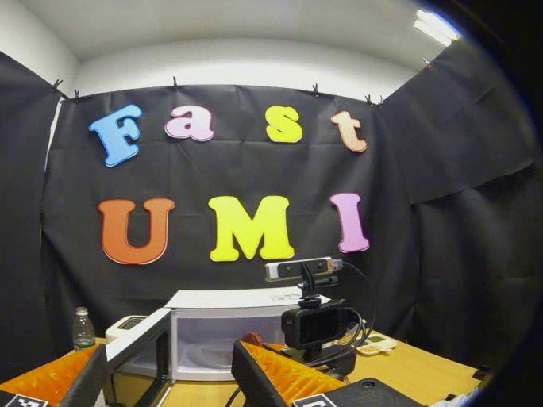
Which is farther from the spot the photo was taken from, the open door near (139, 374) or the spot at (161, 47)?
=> spot at (161, 47)
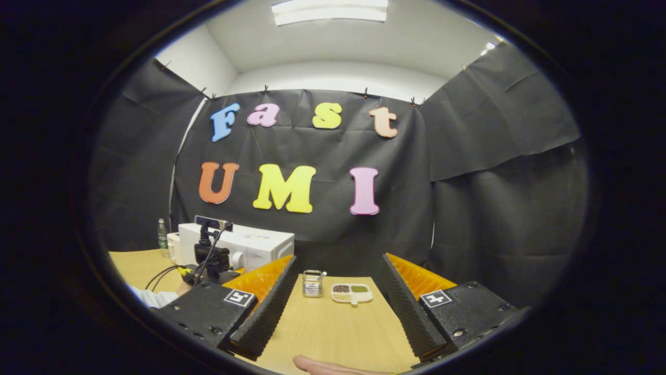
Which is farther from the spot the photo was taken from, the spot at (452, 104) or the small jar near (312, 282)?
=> spot at (452, 104)
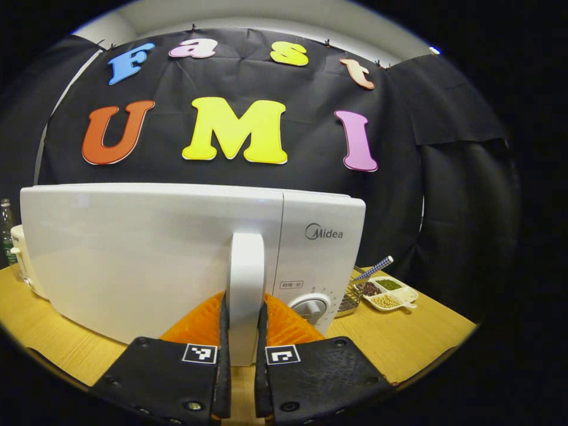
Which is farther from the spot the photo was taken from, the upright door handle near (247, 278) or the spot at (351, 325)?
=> spot at (351, 325)
